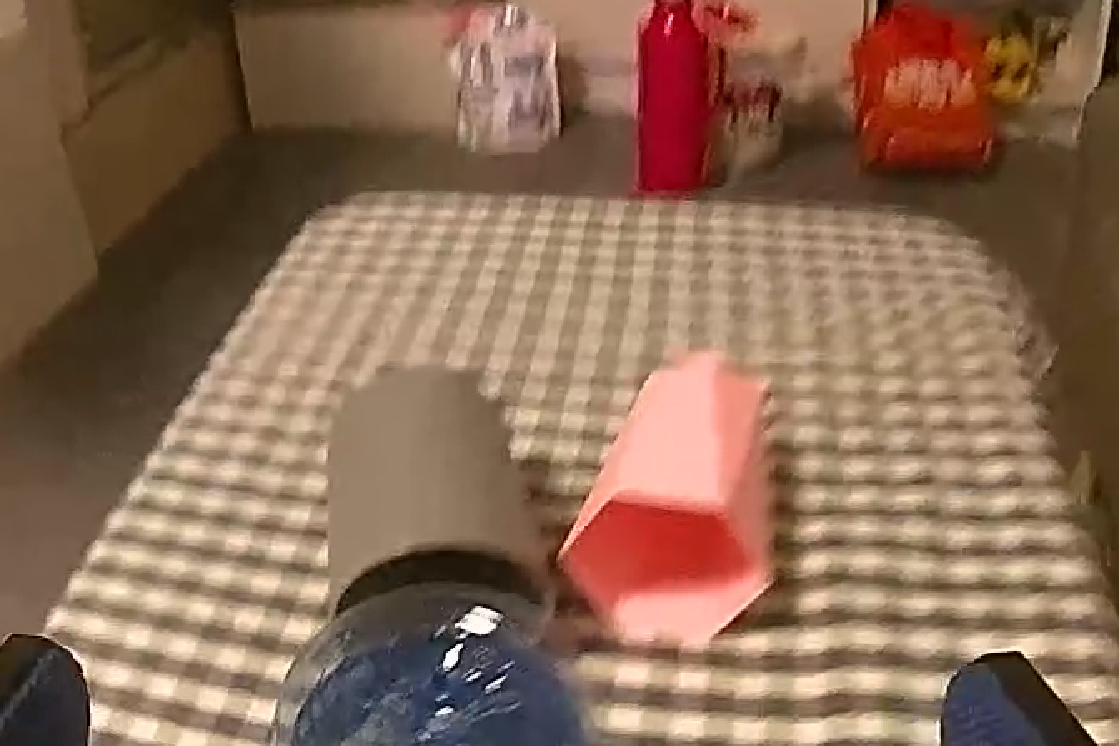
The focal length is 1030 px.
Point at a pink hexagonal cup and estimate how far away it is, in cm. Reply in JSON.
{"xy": [665, 545], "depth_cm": 35.1}
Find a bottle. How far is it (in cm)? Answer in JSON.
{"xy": [673, 72], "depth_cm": 155.9}
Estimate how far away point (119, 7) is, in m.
1.667
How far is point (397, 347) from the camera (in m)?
0.499
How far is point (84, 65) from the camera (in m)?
1.580
